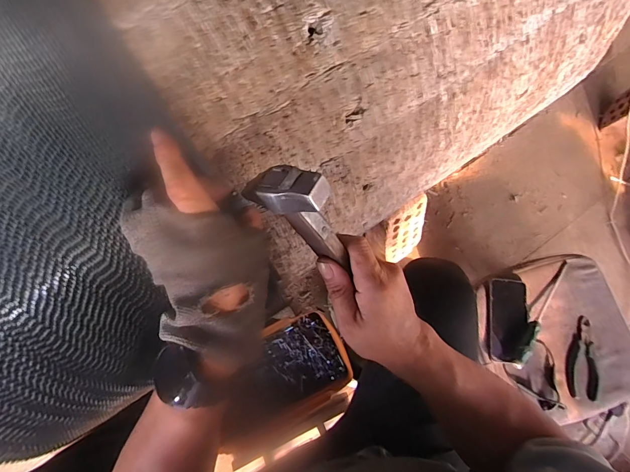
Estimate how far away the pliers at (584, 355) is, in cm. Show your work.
Edge pixels: (580, 316), (591, 401)
Physical size across the line of sight ≈ 17.1 cm
Size in pixels = sqrt((591 - 580)^2 + (401 - 316)^2) = 86 px
Focal length ≈ 370 px
Depth = focal length * physical size / size in pixels = 370 * 17.1 / 86 = 73.6 cm
